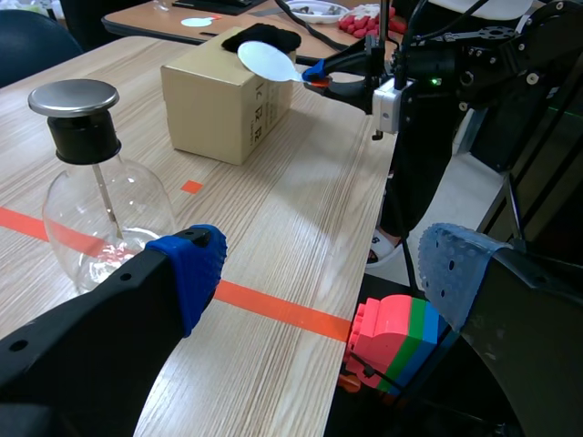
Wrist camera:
Query: Find which of point (435, 378) and point (301, 115) lies farther from the camera.
Result: Of point (435, 378) and point (301, 115), the one farther from the camera is point (301, 115).
Query: Say the depth of point (197, 249). Round it.
Result: In camera coordinates, point (197, 249) has a depth of 0.11 m.
Query: what depth is point (458, 188) at
Round it.
Result: Point (458, 188) is at a depth of 1.79 m.
Query: Is it the case that point (108, 240) lies farther from the camera than point (235, 138)? Reply YES or NO.
Result: NO
Query: how far apart point (458, 188) and point (235, 138)
Round it.
Result: Measured in 3D, the distance from point (458, 188) to point (235, 138) is 1.64 m.
Query: distance point (197, 249) and point (117, 255)
Round it.
Result: distance from point (197, 249) to point (117, 255) is roughly 0.19 m
Query: Estimate the camera's range to point (117, 255). Round it.
Result: From the lens, point (117, 255) is about 0.27 m away.
